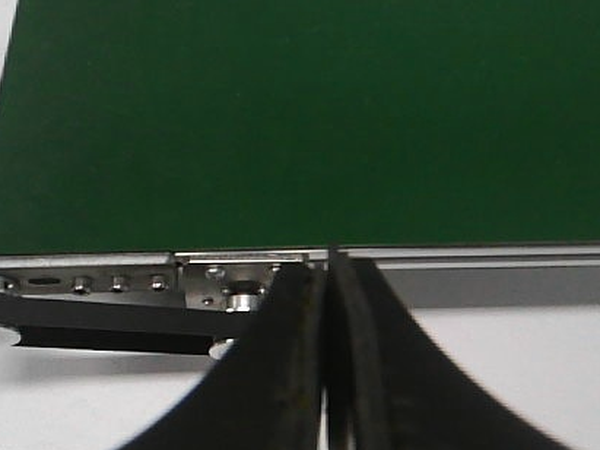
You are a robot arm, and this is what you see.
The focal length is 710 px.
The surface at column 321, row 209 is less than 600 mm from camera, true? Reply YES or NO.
YES
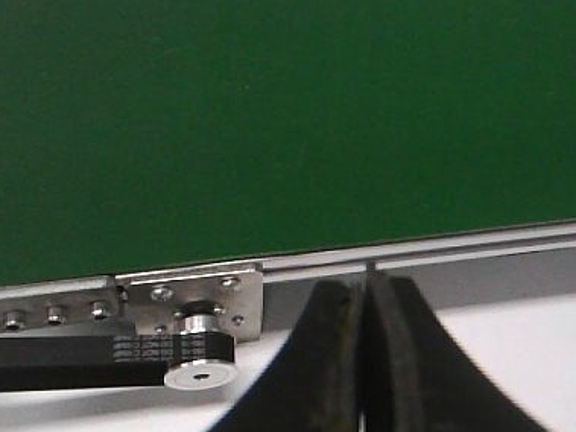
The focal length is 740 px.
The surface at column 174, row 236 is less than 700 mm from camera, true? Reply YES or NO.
YES
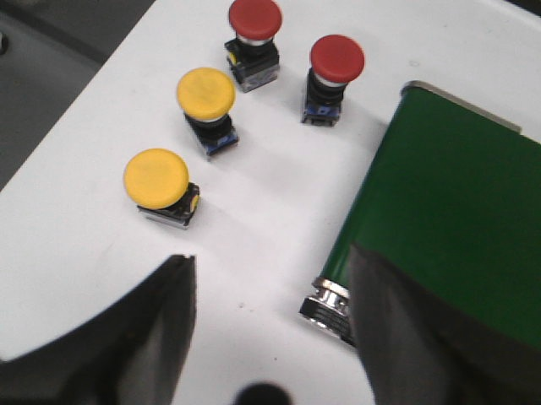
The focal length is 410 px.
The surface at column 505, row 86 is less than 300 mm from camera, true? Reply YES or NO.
NO
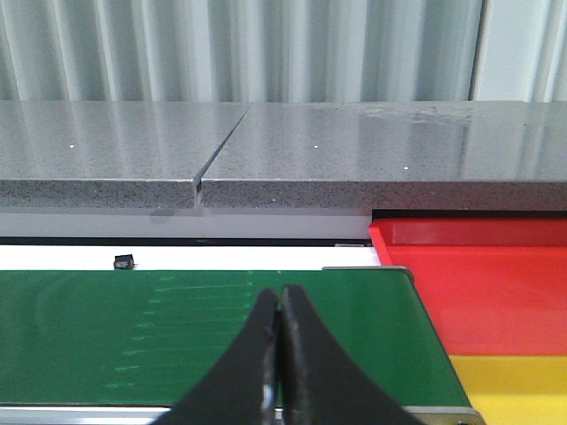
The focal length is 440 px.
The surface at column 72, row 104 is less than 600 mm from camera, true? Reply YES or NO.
NO
